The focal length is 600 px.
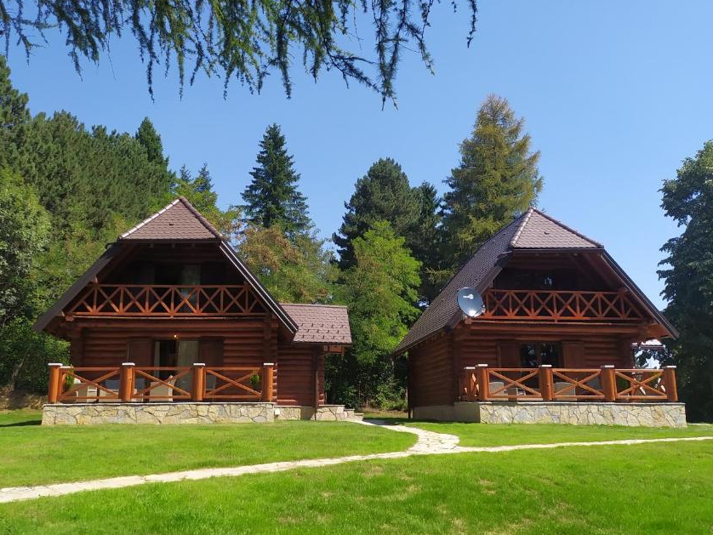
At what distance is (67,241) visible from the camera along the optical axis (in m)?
27.9

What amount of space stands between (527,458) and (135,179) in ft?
124

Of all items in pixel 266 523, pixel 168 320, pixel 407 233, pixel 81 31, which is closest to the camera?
pixel 81 31

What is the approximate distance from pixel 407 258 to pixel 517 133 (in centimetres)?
1177

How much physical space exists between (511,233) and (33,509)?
1732 centimetres

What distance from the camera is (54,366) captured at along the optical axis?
15.8 m

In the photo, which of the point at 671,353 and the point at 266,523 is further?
the point at 671,353

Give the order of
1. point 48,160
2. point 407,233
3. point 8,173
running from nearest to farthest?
point 8,173, point 48,160, point 407,233

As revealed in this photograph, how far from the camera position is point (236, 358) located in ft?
62.2

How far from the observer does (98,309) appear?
17.6 m

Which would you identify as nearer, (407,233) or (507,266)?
(507,266)

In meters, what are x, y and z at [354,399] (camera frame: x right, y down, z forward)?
(-0.13, 7.27, 32.92)

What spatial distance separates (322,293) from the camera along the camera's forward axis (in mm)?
32032

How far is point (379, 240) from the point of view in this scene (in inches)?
1313

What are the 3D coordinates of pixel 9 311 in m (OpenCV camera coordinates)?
(-15.62, 1.99, 26.30)

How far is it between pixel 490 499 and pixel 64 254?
2574 cm

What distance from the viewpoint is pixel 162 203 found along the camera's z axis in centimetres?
3956

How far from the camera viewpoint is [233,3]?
5.02m

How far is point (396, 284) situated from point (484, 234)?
7348 millimetres

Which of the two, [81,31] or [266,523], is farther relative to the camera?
[266,523]

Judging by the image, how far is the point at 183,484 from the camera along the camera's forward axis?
732 cm

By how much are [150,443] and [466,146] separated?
31.7 meters

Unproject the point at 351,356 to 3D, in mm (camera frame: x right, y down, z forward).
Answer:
(-273, 4944, 33061)
